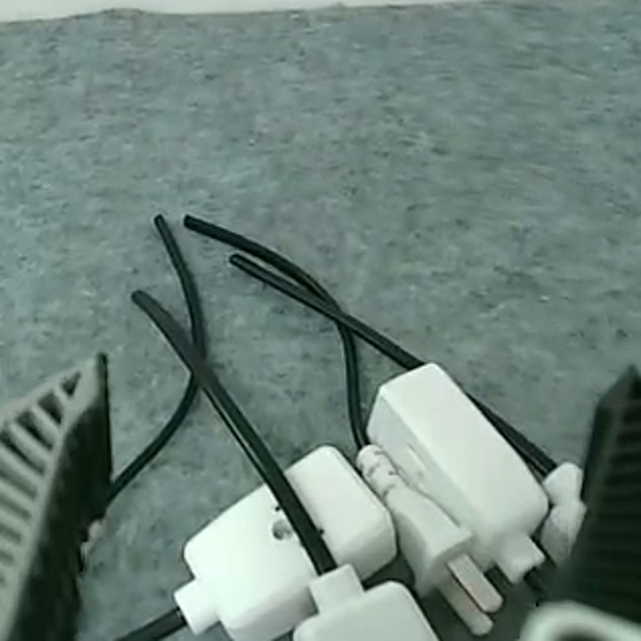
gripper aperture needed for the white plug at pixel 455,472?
2.4 centimetres.
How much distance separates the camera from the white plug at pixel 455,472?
21.3 centimetres.
